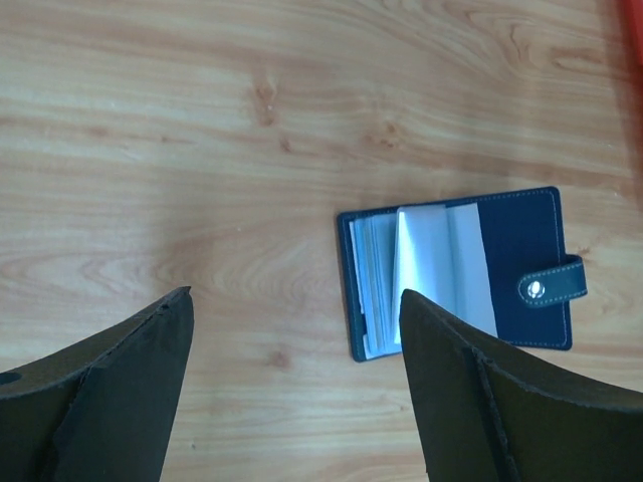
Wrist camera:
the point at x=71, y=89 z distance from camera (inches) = 9.7
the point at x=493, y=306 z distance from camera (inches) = 11.6
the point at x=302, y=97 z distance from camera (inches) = 11.4
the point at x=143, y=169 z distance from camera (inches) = 10.2
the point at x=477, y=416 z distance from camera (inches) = 3.4
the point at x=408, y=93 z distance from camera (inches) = 12.4
